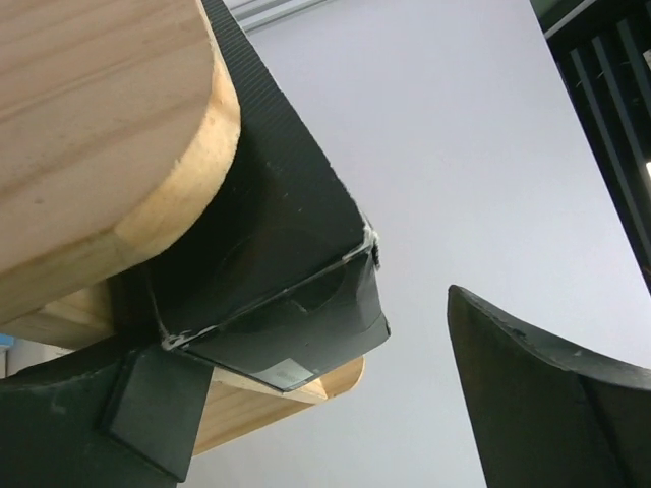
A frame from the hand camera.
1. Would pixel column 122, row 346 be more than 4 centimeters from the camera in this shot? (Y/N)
Y
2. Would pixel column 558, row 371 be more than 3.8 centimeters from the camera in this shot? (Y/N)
Y
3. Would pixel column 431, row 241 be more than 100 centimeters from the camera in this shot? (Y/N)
N
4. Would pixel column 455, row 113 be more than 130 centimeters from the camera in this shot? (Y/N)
N
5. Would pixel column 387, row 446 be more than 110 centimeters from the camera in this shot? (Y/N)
N
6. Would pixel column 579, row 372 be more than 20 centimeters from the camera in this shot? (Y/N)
N
